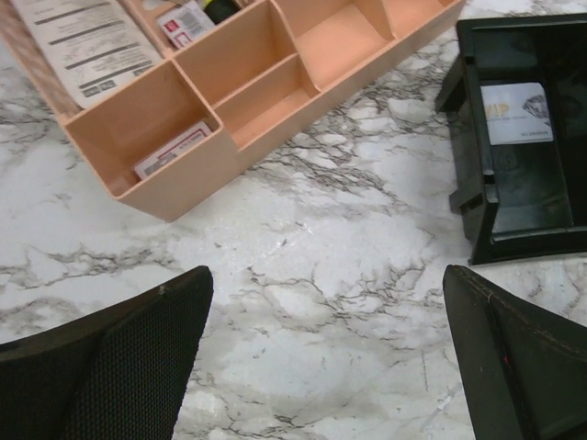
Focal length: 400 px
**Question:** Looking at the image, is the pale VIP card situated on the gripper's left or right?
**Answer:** It's right for the pale VIP card.

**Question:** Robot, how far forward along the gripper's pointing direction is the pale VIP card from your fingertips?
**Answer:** Estimated 0.238 metres.

